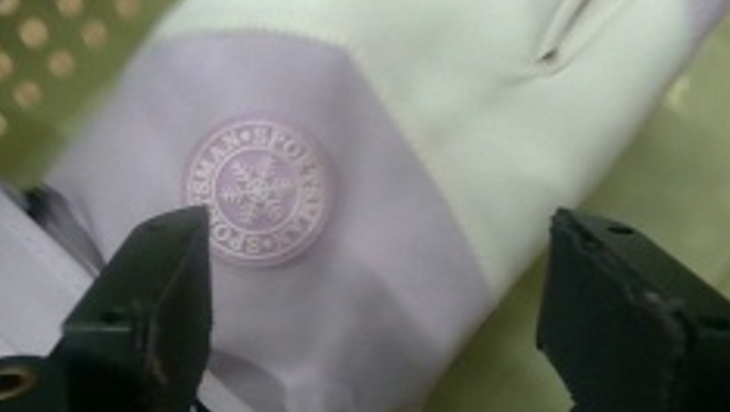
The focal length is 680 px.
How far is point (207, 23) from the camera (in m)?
0.136
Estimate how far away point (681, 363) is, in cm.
6.7
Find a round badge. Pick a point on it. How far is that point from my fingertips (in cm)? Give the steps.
Where the fingertips would meet: at (364, 270), depth ≈ 11.2 cm
Round badge: at (260, 173), depth ≈ 11.5 cm
Forward = object depth − fingertip depth = 11.5 − 11.2 = 0.3 cm
Right of the fingertips ≈ -1.7 cm
Down from the fingertips ≈ -1.6 cm
Straight-line distance = √(forward² + right² + down²) = √(0.3² + (-1.7)² + (-1.6)²) = 2.4 cm
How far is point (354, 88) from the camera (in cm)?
11.9
